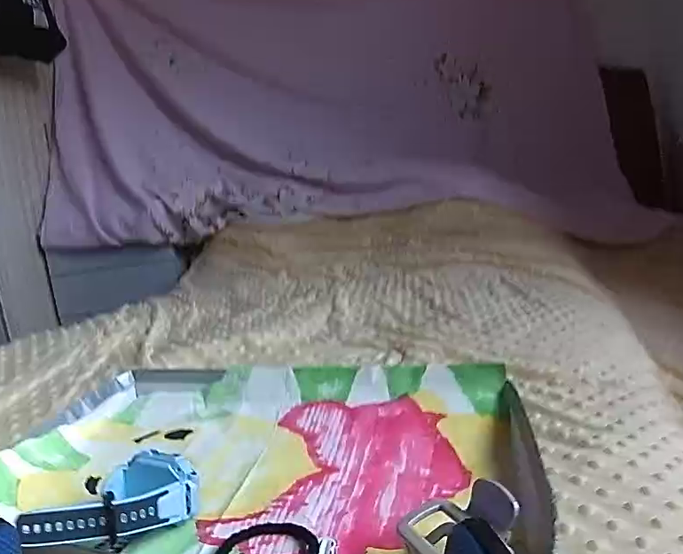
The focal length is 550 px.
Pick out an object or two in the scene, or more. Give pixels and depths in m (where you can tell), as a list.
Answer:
- silver buckle [433, 528]: 0.250 m
- blue watch [149, 488]
- black hair tie [269, 543]

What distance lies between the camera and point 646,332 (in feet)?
2.414

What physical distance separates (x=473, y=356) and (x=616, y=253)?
864 mm

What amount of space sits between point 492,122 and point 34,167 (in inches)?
53.95

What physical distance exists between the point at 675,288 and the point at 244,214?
1032 millimetres

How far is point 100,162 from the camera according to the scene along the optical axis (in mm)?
1456

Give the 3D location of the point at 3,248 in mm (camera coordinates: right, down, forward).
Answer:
(-905, -108, 1281)

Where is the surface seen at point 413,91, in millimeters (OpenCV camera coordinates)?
(237, -568, 1601)

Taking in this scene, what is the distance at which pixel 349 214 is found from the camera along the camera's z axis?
1337 millimetres

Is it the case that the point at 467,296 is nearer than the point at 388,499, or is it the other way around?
the point at 388,499

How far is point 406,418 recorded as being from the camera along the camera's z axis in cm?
41.3

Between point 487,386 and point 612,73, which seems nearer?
point 487,386

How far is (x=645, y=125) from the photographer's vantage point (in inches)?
59.69

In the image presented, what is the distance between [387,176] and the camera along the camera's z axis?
136.8 centimetres

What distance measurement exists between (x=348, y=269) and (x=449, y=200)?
385 mm

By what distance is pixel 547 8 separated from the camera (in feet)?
5.012

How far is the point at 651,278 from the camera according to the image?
1020 mm

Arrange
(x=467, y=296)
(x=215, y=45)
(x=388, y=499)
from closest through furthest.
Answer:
(x=388, y=499) < (x=467, y=296) < (x=215, y=45)
